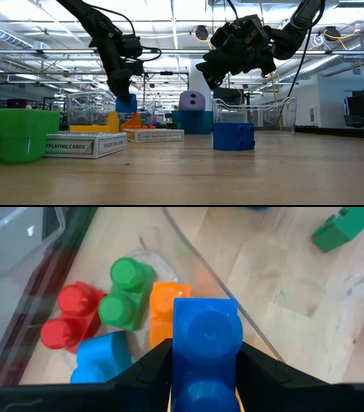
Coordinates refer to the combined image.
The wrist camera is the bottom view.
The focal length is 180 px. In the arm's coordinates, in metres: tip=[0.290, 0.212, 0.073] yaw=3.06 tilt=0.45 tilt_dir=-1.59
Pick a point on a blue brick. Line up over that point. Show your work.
Blue brick: pixel (205, 341)
Going straight down, the gripper lands at: (200, 343)
Offset right in the picture ≈ 0.000 m
Offset up in the picture ≈ 0.004 m
Picture right, in the arm's axes = (cos(yaw), sin(yaw)) = (cos(3.06), sin(3.06)) = (-0.997, 0.082)
Picture up, in the arm's axes = (-sin(yaw), cos(yaw)) = (-0.082, -0.997)
Move = offset right × picture right + offset up × picture up = 0.000 × (-0.997, 0.082) + 0.004 × (-0.082, -0.997) = (0.000, -0.004) m
New position = tip + move = (0.290, 0.212) + (0.000, -0.004) = (0.290, 0.208) m
Distance to move = √(0.000² + (-0.004)²) = 0.004 m
Lined up to begin with (within 0.02 m)? 0.004 < 0.02, so yes
